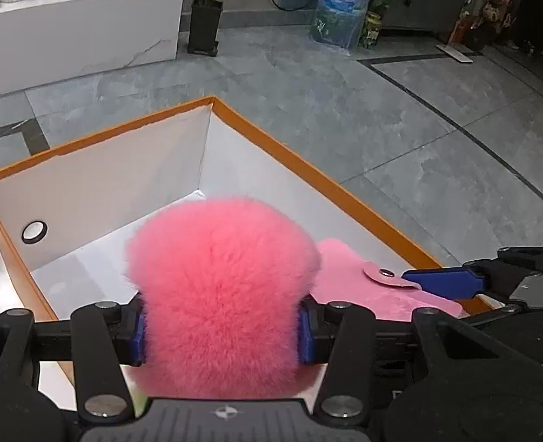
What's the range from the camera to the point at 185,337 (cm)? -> The point at 185,337 sits about 11.2 centimeters away.
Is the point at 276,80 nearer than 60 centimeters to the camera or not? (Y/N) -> N.
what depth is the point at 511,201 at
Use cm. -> Looks like 137.3 centimeters.
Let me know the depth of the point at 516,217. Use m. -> 1.311 meters or so.
